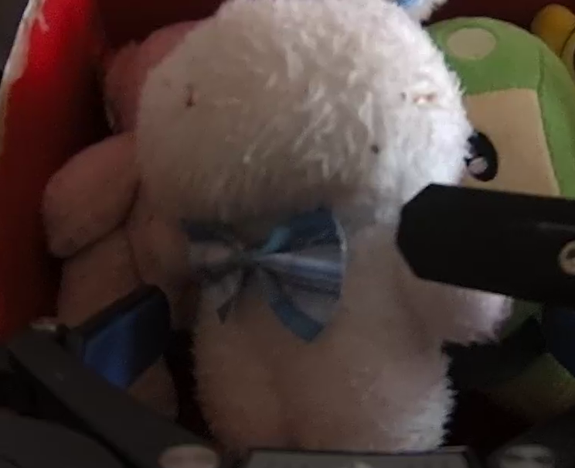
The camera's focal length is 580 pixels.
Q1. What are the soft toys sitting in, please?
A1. A red container

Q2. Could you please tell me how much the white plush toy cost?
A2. I can't tell the toy's price from the photo.

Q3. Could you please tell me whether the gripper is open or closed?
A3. Open

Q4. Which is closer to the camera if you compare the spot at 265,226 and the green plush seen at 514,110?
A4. spot at 265,226

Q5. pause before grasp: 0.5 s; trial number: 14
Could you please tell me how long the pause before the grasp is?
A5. 0.5 s

